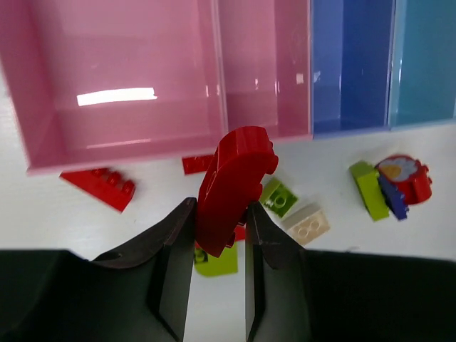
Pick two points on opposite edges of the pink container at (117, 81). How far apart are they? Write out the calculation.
Physical size ≈ 22.1 cm
Edge pixels: (9, 85), (308, 85)
Size in the image = 308 − 9 = 299 px
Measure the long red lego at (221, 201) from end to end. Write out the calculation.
Physical size ≈ 6.6 cm
Edge pixels: (198, 243), (263, 128)
Size in the image = √((263 − 198)² + (243 − 128)²) = 132 px
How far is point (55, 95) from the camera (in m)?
0.252
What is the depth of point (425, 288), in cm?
3.1
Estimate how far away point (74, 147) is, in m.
0.267
